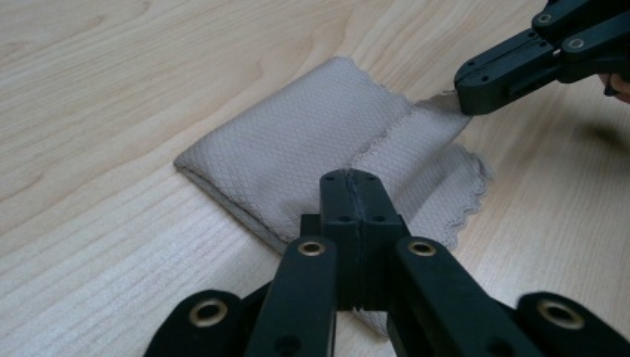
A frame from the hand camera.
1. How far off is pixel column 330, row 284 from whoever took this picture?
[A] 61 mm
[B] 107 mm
A
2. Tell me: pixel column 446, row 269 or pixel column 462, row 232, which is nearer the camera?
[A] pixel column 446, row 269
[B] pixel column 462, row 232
A
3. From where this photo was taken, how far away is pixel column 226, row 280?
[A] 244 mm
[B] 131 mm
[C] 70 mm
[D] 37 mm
B
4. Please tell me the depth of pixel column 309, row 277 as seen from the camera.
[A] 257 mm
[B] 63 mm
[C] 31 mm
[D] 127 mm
B
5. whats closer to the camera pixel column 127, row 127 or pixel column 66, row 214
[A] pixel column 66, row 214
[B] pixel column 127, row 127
A
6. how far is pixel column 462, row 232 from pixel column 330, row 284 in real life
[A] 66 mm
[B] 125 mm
B
